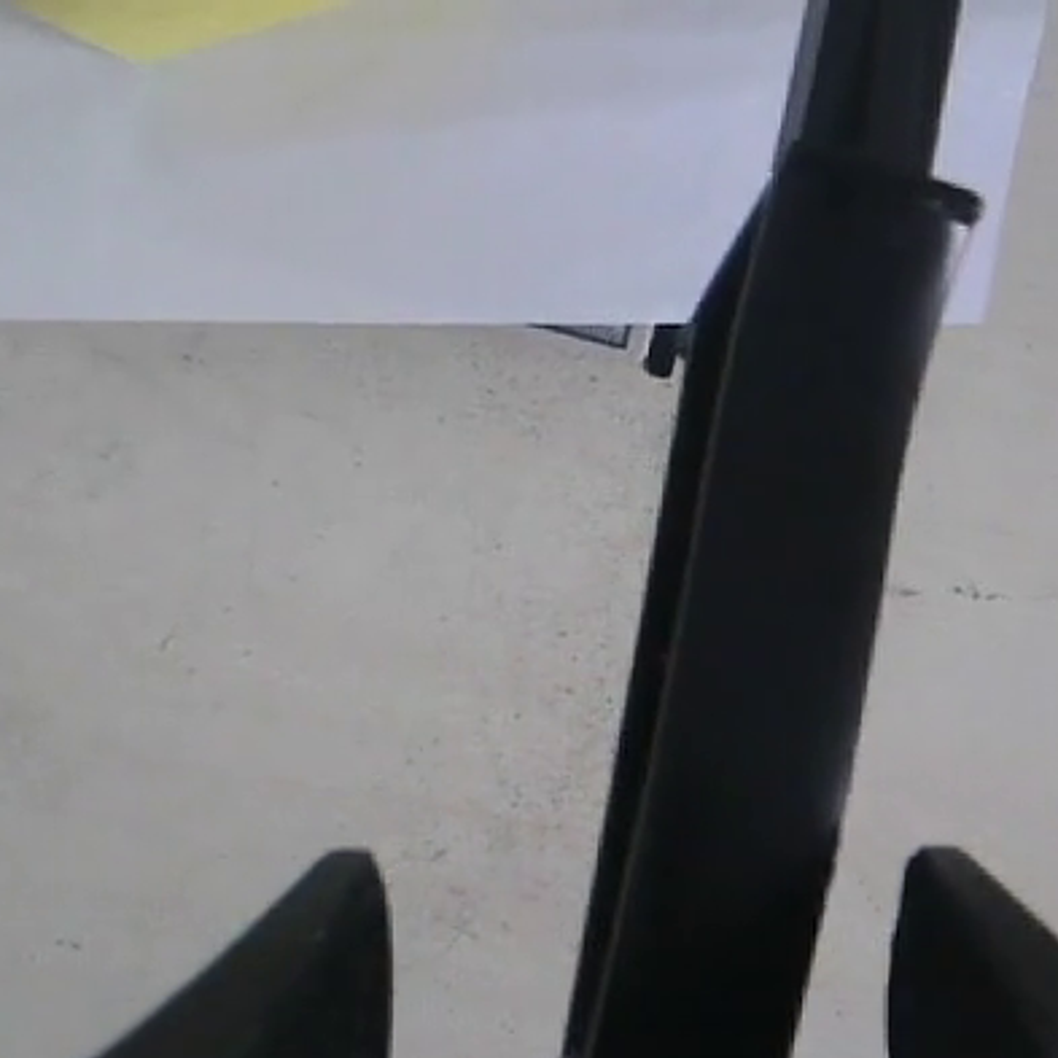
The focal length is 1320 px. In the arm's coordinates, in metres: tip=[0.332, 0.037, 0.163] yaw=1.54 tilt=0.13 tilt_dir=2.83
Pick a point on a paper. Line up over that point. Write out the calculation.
Paper: at (378, 160)
Spot straight below the gripper: (647, 942)
Gap right in the picture ≈ -0.042 m
Gap up in the picture ≈ 0.076 m
Picture right, in the arm's axes = (cos(yaw), sin(yaw)) = (cos(1.54), sin(1.54)) = (0.031, 1.000)
Picture up, in the arm's axes = (-sin(yaw), cos(yaw)) = (-1.000, 0.031)
Move = gap right * picture right + gap up * picture up = -0.042 * (0.031, 1.000) + 0.076 * (-1.000, 0.031) = (-0.077, -0.040) m
Goal = tip + move = (0.332, 0.037) + (-0.077, -0.040) = (0.255, -0.003) m
Length of the move = sqrt((-0.077)^2 + (-0.040)^2) = 0.087 m
Lined up already (within 0.02 m)? 0.087 >= 0.02, so no
